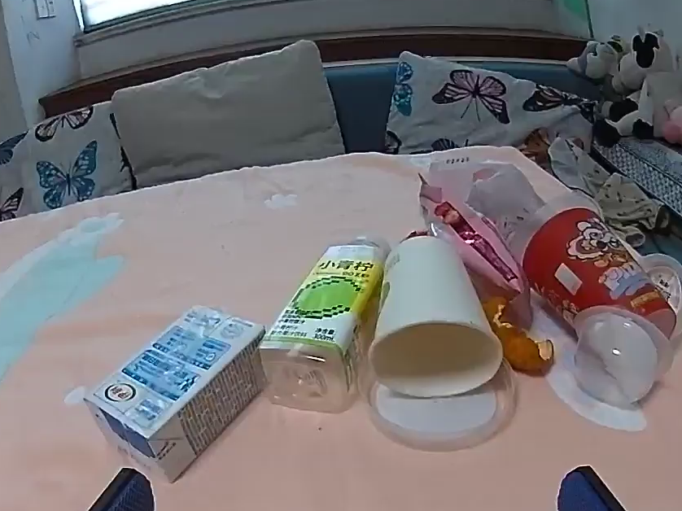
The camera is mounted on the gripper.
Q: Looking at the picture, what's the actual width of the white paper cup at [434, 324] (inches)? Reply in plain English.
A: Edge to edge, the white paper cup at [434, 324] spans 2.6 inches.
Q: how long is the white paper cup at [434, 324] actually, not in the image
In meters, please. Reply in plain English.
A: The estimate for the length of the white paper cup at [434, 324] is 0.095 meters.
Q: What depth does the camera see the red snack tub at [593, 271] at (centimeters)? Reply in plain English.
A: The depth of the red snack tub at [593, 271] is 29.5 centimeters.
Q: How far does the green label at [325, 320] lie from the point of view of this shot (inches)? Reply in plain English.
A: The green label at [325, 320] appears at a camera distance of 12.0 inches.
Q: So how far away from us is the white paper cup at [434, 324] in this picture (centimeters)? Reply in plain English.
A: In this image, the depth of the white paper cup at [434, 324] is roughly 25.7 centimeters.
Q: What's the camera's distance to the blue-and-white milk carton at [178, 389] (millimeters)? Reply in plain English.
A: In this image, the depth of the blue-and-white milk carton at [178, 389] is roughly 270 millimeters.
